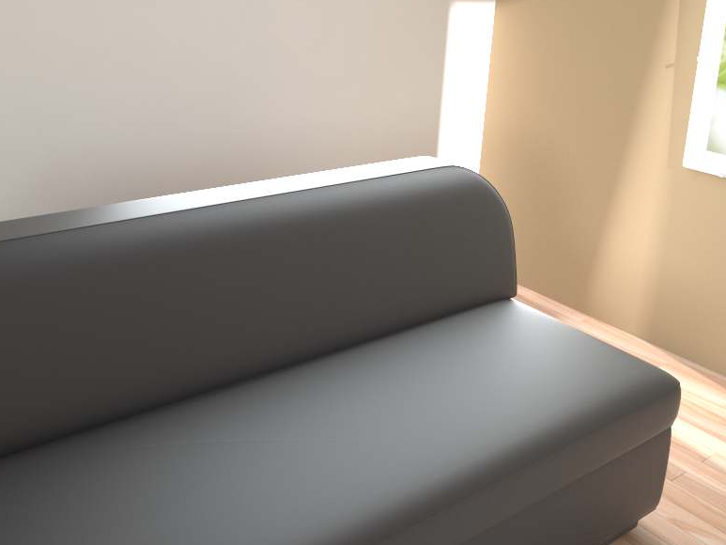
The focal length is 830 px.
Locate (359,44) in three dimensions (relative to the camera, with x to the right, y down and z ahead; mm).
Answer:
(-13, -915, 3253)

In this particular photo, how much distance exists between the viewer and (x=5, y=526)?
1.50 metres

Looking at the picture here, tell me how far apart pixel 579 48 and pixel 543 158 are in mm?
516

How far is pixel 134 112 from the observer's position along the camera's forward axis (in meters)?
2.74

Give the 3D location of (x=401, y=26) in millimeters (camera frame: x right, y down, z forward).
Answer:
(164, -1022, 3364)

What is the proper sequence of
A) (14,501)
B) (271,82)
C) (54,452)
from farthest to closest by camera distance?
1. (271,82)
2. (54,452)
3. (14,501)

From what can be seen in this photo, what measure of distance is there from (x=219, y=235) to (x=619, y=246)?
202 centimetres

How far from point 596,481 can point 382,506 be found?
705 mm

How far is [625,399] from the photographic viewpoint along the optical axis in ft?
6.87

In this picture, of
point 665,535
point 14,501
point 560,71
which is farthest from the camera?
point 560,71

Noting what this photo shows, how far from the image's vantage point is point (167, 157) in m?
2.88

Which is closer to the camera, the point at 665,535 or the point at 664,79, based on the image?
the point at 665,535

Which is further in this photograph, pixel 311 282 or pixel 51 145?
pixel 51 145

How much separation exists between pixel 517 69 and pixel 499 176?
513 mm

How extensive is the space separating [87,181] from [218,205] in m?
0.86

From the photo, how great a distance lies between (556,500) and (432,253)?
0.73 meters

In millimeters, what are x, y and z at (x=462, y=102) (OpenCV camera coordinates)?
(458, -774, 3748)

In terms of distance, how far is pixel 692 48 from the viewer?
3.03m

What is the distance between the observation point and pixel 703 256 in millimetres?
3198

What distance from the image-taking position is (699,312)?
3271mm

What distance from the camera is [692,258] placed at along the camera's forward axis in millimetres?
3237

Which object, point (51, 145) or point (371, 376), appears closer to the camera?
point (371, 376)

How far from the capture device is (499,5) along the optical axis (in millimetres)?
3658
